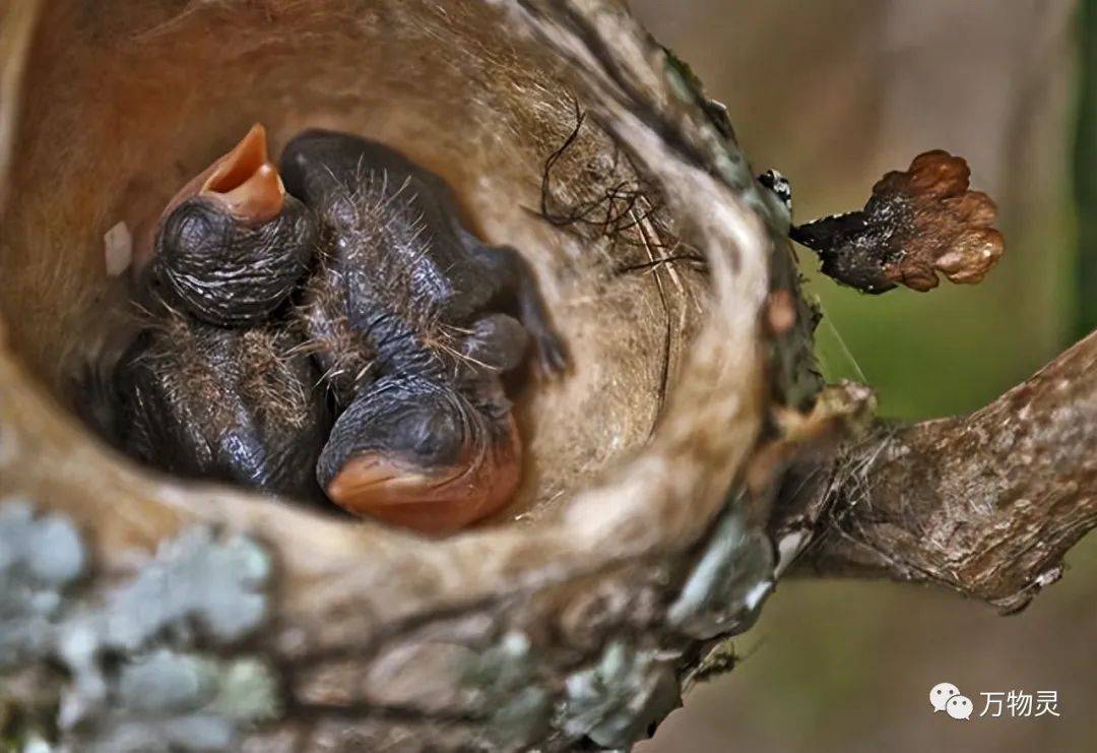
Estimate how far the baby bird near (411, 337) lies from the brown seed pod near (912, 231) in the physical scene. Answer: 2 cm
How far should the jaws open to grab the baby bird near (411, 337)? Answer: 1 cm
